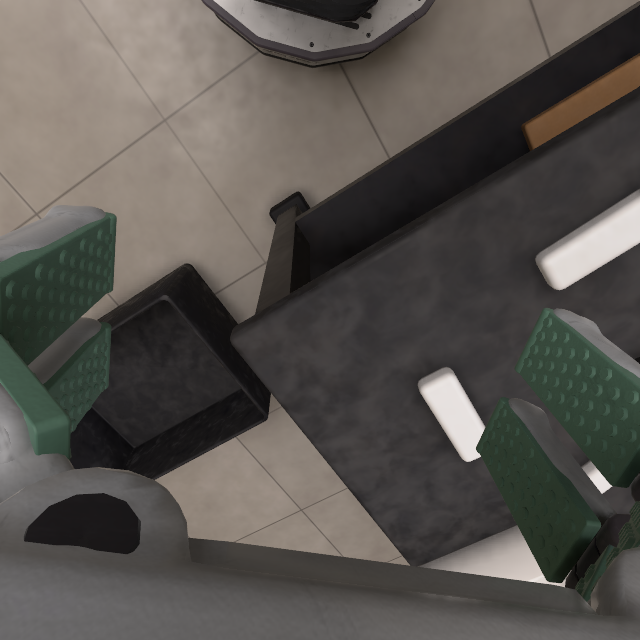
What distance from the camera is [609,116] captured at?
48.4cm

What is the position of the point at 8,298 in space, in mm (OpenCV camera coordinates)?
(-50, -3, 74)

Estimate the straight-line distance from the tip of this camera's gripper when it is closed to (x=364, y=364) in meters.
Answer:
0.48

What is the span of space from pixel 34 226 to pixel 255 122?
1.21m

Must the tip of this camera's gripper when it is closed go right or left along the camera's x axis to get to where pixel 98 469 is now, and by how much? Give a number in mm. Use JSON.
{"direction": "left", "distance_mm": 20}

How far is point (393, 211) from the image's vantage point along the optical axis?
1.04 meters

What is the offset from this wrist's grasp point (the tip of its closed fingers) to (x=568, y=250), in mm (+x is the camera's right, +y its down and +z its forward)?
(276, -85, 383)

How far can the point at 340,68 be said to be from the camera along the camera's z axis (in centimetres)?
114.1

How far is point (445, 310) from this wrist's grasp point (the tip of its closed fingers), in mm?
470

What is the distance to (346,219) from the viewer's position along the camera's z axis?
1042 mm

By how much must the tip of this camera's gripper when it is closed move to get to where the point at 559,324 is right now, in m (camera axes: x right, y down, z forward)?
(0.061, -0.006, -0.011)

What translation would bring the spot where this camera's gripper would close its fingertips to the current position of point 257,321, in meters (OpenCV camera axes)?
(-0.078, -0.005, 0.448)

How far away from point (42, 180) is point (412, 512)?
48.29 inches

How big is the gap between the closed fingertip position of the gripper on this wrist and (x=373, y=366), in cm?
48.3

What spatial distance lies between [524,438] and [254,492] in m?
1.76

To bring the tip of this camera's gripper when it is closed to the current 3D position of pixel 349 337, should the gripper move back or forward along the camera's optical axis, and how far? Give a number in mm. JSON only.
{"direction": "forward", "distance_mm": 455}

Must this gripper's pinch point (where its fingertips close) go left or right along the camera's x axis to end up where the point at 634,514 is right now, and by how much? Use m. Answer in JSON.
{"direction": "right", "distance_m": 0.050}

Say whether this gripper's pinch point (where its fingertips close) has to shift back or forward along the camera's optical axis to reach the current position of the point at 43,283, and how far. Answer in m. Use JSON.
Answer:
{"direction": "back", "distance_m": 0.045}

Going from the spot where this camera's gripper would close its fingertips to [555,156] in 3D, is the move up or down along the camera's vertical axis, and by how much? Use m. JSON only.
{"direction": "up", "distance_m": 0.183}

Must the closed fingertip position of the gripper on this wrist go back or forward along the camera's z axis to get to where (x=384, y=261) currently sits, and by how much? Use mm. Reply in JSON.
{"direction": "forward", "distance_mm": 413}
